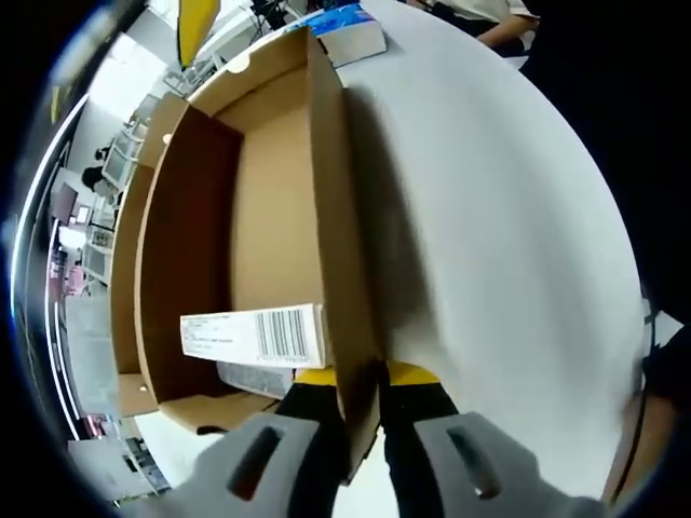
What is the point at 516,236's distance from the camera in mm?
128

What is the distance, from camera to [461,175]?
0.145 meters

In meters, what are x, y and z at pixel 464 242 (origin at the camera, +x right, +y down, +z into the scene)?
(0.069, -0.013, 0.139)

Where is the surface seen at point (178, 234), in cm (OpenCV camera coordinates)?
(-16.0, -2.5, 15.3)

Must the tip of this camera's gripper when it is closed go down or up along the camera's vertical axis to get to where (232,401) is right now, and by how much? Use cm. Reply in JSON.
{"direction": "down", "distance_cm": 5.1}

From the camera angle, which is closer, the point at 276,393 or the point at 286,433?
the point at 286,433

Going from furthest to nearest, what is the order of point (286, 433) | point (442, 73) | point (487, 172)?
point (442, 73) > point (487, 172) > point (286, 433)

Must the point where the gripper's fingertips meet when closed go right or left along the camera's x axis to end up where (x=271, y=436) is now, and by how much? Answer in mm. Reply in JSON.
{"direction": "left", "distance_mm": 23}

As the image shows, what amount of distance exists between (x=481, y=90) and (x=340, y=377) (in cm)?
25.1

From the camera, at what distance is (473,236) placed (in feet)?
0.451

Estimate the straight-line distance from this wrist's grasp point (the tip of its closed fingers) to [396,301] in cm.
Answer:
4.3

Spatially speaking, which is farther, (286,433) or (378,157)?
(378,157)

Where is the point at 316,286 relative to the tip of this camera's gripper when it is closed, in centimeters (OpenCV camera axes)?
(-2.9, -3.3, 4.1)

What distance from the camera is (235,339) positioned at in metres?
0.102

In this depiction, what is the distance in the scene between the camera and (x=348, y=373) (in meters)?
0.076

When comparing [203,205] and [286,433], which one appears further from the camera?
[203,205]

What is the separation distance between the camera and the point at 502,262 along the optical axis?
0.129 m

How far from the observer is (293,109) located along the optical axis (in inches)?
8.04

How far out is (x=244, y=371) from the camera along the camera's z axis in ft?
0.449

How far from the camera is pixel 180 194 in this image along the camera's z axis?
0.157 meters

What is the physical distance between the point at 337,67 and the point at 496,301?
0.992 ft

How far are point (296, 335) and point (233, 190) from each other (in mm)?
195

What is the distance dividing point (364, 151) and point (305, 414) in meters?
0.180

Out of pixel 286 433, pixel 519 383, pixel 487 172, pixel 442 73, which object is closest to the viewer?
pixel 286 433

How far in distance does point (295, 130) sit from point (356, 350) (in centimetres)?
21.3

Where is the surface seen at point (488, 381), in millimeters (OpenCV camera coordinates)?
(85, 79, 119)

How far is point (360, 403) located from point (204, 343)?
0.101 meters
